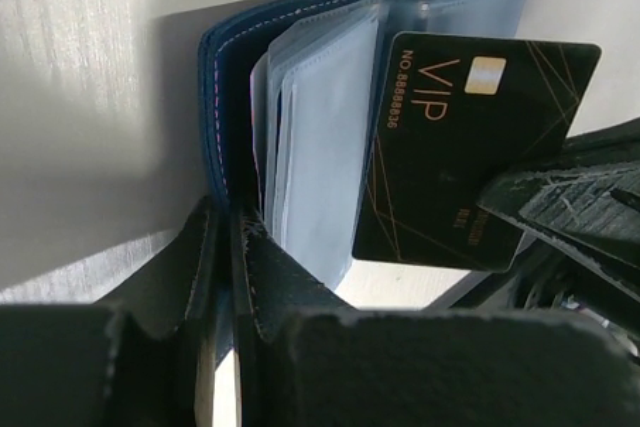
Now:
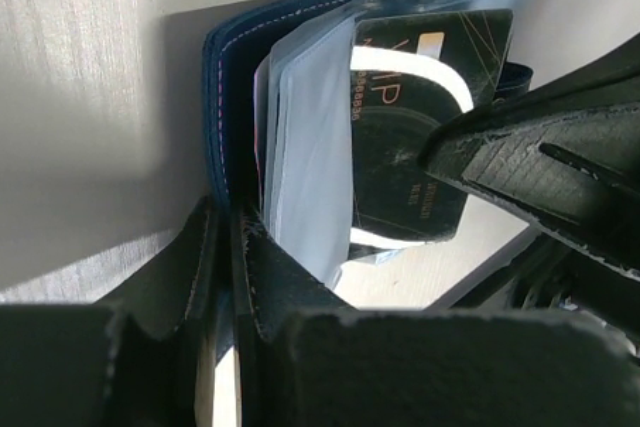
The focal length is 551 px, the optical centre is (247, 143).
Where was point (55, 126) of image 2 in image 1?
[61, 114]
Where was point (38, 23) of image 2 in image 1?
[45, 9]
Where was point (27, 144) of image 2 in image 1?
[33, 132]
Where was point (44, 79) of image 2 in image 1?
[51, 66]
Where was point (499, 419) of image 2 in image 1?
on the gripper
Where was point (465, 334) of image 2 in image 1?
on the gripper
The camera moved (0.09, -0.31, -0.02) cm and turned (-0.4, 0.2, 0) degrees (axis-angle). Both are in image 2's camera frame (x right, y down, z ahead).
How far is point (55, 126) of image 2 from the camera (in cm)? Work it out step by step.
Same point in image 1: (61, 114)
Lens distortion: small
With the camera's turn undone = (61, 114) rotated by (0.4, -0.2, 0) degrees = (59, 110)
Disparity in y = 110 - 126 = -16 px
Pixels from centre = 110 - 143 = -33 px
Depth = (focal length × move down - pixels from centre × move ahead) / disparity = (551 × (-0.31) - (-33) × (-0.02)) / (-16) = (-170.81 - 0.66) / (-16) = -171.47 / (-16) = 10.7 cm
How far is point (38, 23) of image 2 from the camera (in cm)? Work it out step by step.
Same point in image 1: (45, 9)
Lens distortion: small
With the camera's turn undone = (45, 9) rotated by (0.4, -0.2, 0) degrees = (42, 5)
Disparity in y = 5 - 23 = -18 px
Pixels from centre = 5 - 143 = -138 px
Depth = (focal length × move down - pixels from centre × move ahead) / disparity = (551 × (-0.31) - (-138) × (-0.02)) / (-18) = (-170.81 - 2.76) / (-18) = -173.57 / (-18) = 9.6 cm
